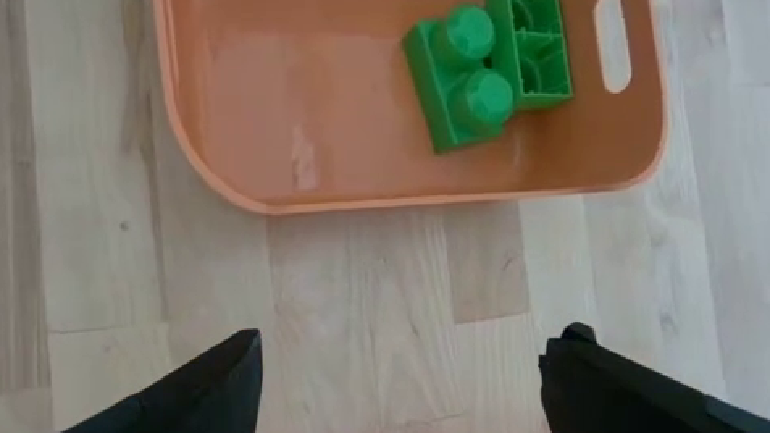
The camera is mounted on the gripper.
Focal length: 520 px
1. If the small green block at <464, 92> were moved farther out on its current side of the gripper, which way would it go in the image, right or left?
right
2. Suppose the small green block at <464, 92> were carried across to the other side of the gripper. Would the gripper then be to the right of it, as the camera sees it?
yes
